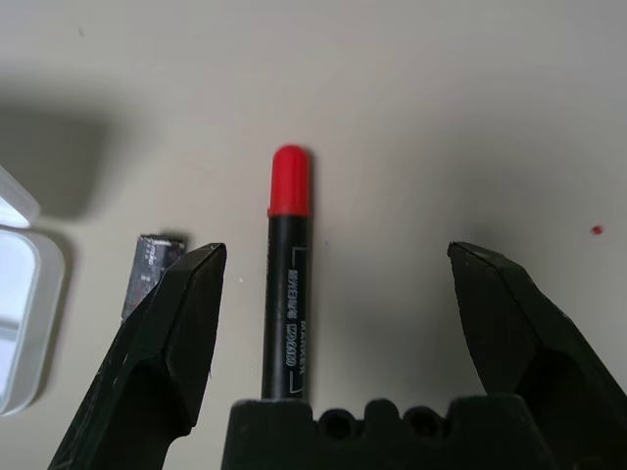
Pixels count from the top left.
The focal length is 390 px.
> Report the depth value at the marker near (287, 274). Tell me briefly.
Its depth is about 16.1 cm.
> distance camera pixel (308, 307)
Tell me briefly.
I'd estimate 16.6 cm.
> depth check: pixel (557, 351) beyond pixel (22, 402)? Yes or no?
No.
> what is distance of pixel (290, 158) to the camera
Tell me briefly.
Somewhere near 17.0 cm.
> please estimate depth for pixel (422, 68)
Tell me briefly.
Pixel (422, 68) sits about 18.1 cm away.
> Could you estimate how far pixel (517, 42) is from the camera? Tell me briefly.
Depth: 17.9 cm.
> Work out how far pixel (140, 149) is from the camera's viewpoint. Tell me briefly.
Approximately 18.7 cm.
